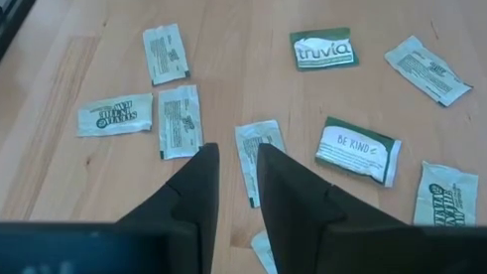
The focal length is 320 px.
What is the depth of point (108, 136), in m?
0.252
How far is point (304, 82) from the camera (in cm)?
26.3
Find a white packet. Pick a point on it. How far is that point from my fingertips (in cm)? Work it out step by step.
Where the fingertips would meet: pixel (238, 166), depth ≈ 10.9 cm
White packet: pixel (447, 191), depth ≈ 20.9 cm
Ahead = object depth - fingertip depth = 20.9 - 10.9 = 10.0 cm
Right of the fingertips ≈ 14.6 cm
Down from the fingertips ≈ 3.3 cm
Straight-line distance = √(ahead² + right² + down²) = √(10.0² + 14.6² + 3.3²) = 18.0 cm
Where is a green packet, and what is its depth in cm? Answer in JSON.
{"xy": [357, 149], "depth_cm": 22.7}
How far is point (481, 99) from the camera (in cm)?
24.1
